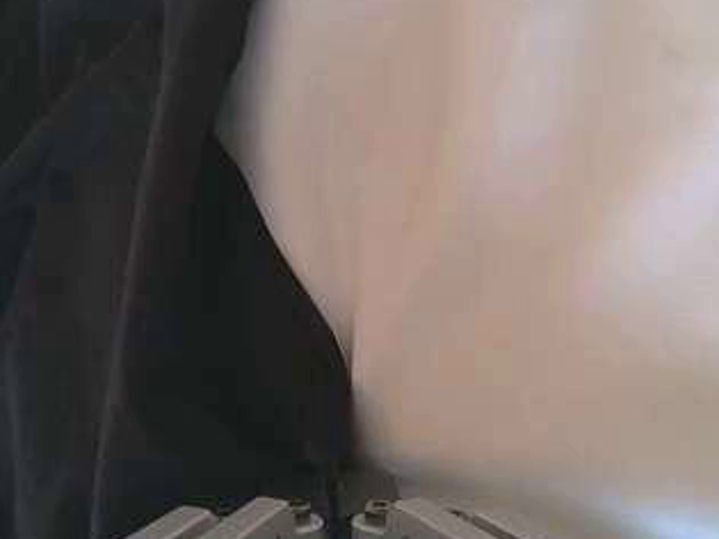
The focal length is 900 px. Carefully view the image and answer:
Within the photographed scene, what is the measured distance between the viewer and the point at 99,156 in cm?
29.9

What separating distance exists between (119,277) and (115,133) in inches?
2.03

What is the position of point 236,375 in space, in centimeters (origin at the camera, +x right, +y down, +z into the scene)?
(-3.2, 2.8, 23.2)

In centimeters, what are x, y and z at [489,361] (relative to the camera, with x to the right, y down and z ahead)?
(2.6, 1.9, 18.2)

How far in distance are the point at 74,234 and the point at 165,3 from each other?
0.084 m

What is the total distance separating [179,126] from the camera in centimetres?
25.8

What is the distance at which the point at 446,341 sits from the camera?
0.191m

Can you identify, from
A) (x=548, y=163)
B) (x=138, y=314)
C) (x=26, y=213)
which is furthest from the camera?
(x=26, y=213)

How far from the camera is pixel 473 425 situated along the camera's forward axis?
0.180 m

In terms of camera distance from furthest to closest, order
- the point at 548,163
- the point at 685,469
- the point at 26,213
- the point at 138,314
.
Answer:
the point at 26,213 > the point at 138,314 > the point at 548,163 > the point at 685,469

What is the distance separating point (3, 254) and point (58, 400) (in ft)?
0.253

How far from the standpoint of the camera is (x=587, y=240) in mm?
175

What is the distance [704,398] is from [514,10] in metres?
0.097

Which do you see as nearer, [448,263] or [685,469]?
[685,469]

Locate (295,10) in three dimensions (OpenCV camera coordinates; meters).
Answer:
(-0.019, -0.075, 0.261)

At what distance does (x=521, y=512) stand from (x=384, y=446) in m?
0.037

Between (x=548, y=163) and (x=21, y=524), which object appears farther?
(x=21, y=524)

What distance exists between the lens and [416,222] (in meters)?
0.207

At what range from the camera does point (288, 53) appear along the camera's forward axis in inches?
10.13

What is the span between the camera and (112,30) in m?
0.315

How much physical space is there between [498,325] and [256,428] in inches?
2.81

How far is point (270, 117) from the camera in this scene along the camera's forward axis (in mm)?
256

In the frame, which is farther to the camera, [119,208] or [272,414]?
[119,208]
